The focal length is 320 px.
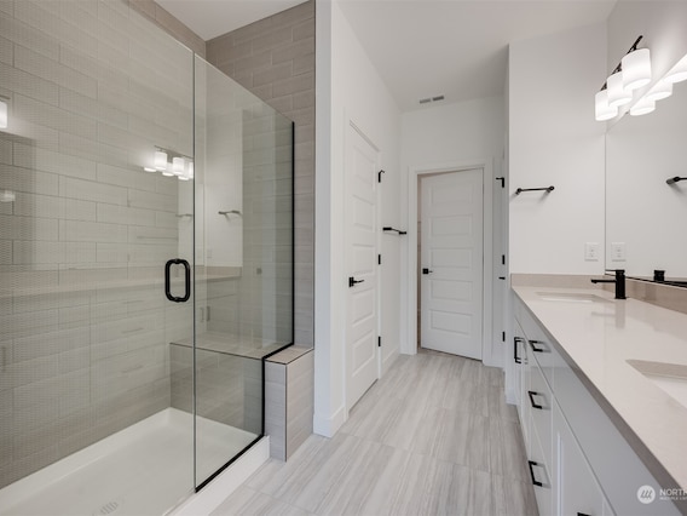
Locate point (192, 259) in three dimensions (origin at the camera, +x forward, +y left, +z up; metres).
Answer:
(1.76, 0.83, -0.01)

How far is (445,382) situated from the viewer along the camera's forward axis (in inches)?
116

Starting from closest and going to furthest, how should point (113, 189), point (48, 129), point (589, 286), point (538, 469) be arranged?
point (538, 469)
point (48, 129)
point (113, 189)
point (589, 286)

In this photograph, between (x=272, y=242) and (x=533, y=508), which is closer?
(x=533, y=508)

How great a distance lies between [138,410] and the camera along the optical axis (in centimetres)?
195

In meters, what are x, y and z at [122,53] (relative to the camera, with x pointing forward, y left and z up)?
(1.87, 1.29, 1.19)

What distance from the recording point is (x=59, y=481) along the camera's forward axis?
1.57 meters

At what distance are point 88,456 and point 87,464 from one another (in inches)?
1.6

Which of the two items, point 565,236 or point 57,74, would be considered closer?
point 57,74

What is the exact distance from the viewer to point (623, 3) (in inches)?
79.0

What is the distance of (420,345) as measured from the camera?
403cm

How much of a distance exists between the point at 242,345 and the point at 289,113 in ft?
5.07

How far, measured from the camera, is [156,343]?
2.01 m

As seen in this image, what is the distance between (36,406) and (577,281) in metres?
3.26

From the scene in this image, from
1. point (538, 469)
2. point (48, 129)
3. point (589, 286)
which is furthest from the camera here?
point (589, 286)

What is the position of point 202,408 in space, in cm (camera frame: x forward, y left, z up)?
(177, 77, -83)

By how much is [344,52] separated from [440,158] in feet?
5.57

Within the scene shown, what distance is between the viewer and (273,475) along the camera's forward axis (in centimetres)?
169

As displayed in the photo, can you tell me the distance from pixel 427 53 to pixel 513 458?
2921mm

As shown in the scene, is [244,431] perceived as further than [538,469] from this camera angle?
Yes

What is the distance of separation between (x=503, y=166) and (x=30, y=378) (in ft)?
11.8

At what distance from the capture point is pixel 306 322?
2.12m

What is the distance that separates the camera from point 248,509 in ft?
4.78
